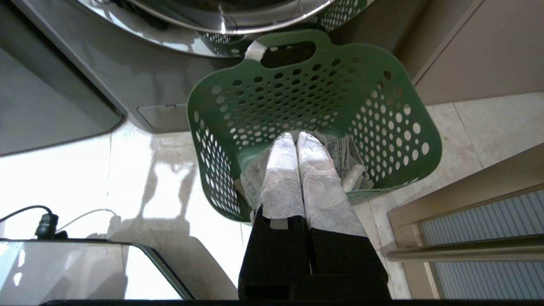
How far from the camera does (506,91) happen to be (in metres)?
0.803

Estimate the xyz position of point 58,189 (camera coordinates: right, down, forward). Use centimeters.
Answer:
(-56.1, 9.5, 70.7)

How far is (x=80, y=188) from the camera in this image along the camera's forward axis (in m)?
0.710

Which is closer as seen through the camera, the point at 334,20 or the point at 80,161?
the point at 334,20

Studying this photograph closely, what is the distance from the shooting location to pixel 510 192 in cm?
34.3

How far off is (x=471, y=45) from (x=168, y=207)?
78.7 centimetres

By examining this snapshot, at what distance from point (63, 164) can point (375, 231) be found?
2.784 feet

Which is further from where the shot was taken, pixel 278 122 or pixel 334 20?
pixel 278 122

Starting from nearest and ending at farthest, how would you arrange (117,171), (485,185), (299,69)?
1. (485,185)
2. (299,69)
3. (117,171)

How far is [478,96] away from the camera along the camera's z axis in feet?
2.649

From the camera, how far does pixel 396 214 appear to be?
2.157 ft

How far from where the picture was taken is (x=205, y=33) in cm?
42.8

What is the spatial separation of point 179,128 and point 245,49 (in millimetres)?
363

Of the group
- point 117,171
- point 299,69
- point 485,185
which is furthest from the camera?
point 117,171

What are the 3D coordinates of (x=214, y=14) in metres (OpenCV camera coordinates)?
(-0.090, -0.211, 0.414)

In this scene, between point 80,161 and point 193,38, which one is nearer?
point 193,38

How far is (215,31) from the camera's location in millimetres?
426

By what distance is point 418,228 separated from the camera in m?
0.585

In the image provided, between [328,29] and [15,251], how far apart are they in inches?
24.07

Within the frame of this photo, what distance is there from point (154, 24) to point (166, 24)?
1.9 centimetres

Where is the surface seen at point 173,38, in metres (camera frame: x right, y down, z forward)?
(-0.159, -0.184, 0.433)

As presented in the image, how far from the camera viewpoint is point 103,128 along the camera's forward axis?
2.411 ft

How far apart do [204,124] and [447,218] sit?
478 mm
